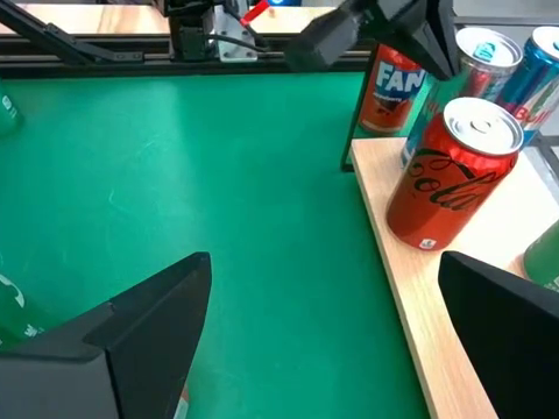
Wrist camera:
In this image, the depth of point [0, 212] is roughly 37.7 cm.
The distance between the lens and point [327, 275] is 35.8 cm.
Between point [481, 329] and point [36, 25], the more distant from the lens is point [36, 25].
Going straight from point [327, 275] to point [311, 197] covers 9.2 cm.
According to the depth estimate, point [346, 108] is 49.7 cm from the camera.
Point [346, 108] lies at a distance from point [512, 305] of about 45.0 cm.
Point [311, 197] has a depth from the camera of 40.9 cm.
